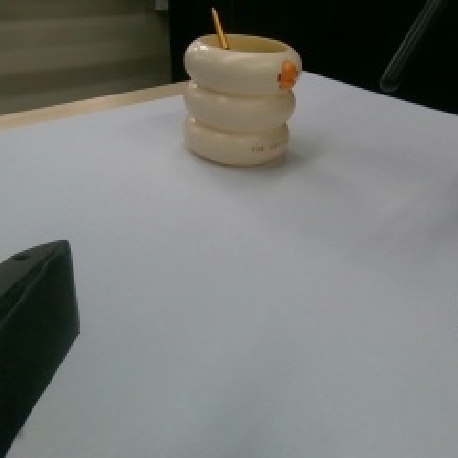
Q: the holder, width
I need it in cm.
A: Roughly 9.6 cm.
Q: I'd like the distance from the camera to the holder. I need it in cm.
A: Roughly 34.5 cm.
